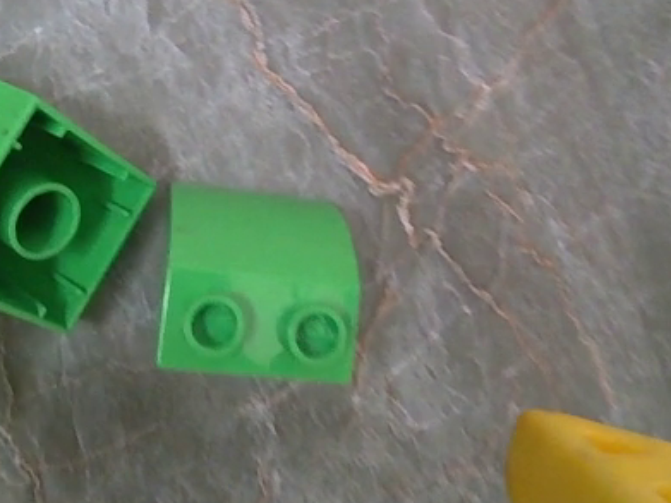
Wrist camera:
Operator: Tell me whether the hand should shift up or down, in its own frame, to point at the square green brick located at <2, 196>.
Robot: up
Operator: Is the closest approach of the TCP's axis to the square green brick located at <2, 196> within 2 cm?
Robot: no
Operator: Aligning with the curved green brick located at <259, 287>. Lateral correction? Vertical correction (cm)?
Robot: right 0.1 cm, up 1.2 cm
